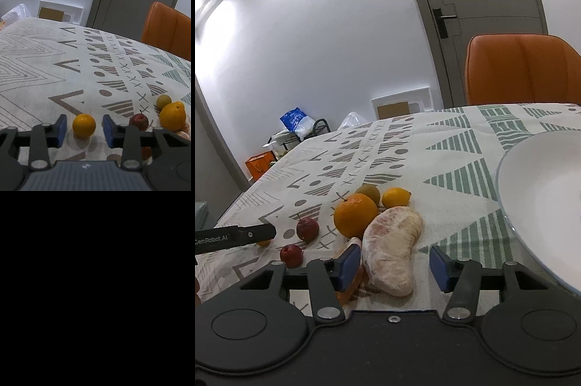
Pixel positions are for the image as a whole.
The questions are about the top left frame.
Query: The small orange near column 84, row 125 — depth, in inches?
Result: 6.0
Query: Before the grasp: does the small orange near column 84, row 125 fit within a 2 inches grip aperture? Write 1 for yes and 0 for no.
Result: 1
Query: Roughly how far is the greenish fruit near column 163, row 101 from the orange chair near column 174, row 32 in the actual scene, in inches?
Result: 26.6
